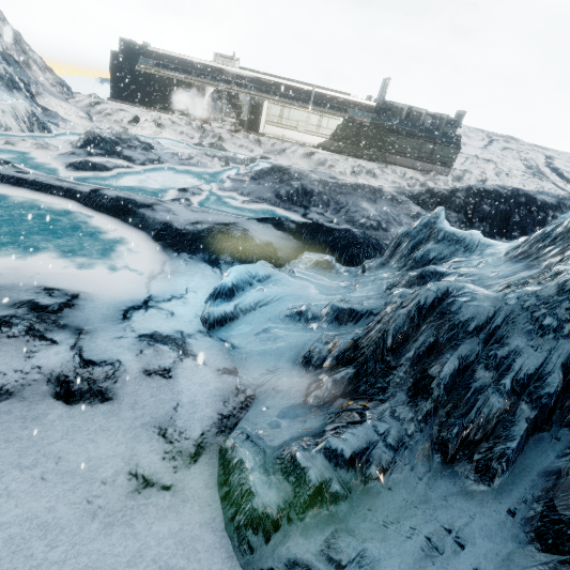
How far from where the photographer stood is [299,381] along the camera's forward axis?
6.14 m

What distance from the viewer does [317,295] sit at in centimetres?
859

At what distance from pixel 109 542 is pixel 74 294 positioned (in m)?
5.82

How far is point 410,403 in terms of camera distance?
14.4 feet

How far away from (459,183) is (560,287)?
34416 mm

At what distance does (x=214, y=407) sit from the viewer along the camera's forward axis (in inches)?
227

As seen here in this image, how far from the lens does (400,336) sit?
4.91m

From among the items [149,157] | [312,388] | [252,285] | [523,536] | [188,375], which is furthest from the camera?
[149,157]

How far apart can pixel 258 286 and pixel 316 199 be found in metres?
10.5

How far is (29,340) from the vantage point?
6.04 m

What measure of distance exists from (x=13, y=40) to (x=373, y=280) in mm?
32847

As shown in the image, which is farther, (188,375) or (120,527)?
(188,375)

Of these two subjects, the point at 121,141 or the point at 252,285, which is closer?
the point at 252,285

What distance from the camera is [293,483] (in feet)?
13.6

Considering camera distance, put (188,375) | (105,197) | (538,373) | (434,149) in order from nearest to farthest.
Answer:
1. (538,373)
2. (188,375)
3. (105,197)
4. (434,149)

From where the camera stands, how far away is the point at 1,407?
496cm

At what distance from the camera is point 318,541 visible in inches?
150

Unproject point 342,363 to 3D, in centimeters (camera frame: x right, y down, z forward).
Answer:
(96, 133, 574)

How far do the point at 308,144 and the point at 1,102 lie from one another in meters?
23.1

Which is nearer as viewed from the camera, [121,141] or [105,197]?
[105,197]

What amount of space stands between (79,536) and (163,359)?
3.01m

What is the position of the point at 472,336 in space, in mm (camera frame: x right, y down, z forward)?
(2360, 664, 4424)

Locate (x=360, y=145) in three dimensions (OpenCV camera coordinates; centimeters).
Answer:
(697, -1285, 3317)
